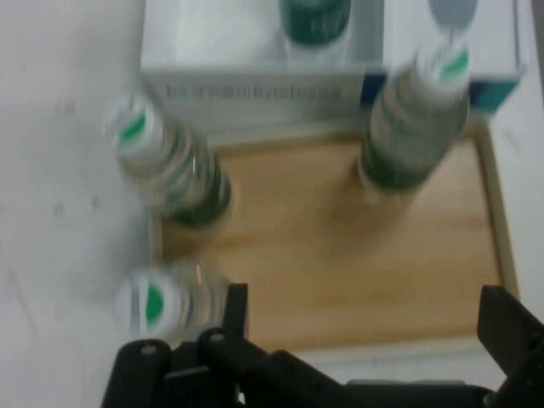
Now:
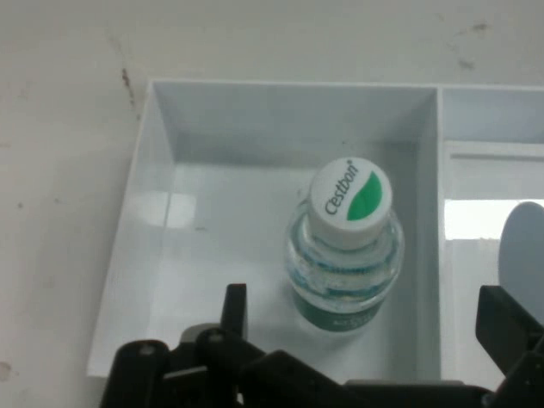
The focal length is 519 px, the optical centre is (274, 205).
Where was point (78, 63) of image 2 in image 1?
out of view
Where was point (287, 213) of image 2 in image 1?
out of view
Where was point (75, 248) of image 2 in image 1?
[108, 19]
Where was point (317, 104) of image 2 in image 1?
out of view
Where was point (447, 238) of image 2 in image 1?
out of view
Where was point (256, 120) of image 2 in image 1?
out of view
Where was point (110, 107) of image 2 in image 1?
out of view
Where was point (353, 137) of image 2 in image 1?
out of view
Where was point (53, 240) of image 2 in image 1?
[91, 15]
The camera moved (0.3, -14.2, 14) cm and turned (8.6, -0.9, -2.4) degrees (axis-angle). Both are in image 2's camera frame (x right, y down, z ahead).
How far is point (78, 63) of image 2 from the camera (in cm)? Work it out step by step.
In image 1: out of view, so can't triangulate
Depth by eye ≈ 46.3 cm
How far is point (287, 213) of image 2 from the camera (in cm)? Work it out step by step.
In image 1: out of view, so can't triangulate
Depth by eye ≈ 39.5 cm
